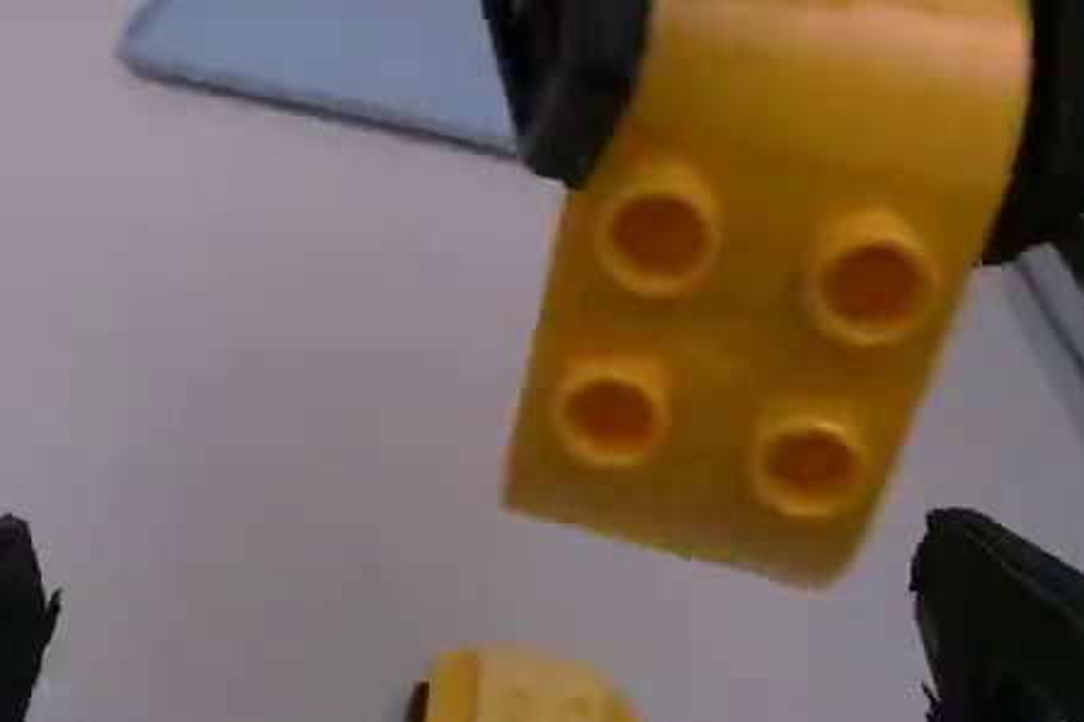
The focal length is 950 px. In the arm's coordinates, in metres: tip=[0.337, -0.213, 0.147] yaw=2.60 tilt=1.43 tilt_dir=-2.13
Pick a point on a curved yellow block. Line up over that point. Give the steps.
Curved yellow block: at (738, 333)
Spot straight below the gripper: (484, 565)
Gap right in the image: about 0.014 m
Gap up in the image: about -0.004 m
Image right, in the arm's axes = (cos(yaw), sin(yaw)) = (cos(2.60), sin(2.60)) = (-0.857, 0.516)
Image up, in the arm's axes = (-sin(yaw), cos(yaw)) = (-0.516, -0.857)
Move = gap right * image right + gap up * image up = 0.014 * (-0.857, 0.516) + (-0.004) * (-0.516, -0.857) = (-0.010, 0.011) m
Target = tip + move = (0.337, -0.213) + (-0.010, 0.011) = (0.327, -0.202) m
Length of the move = sqrt((-0.010)^2 + 0.011^2) = 0.015 m
Lined up already (within 0.02 m)? 0.015 < 0.02, so yes
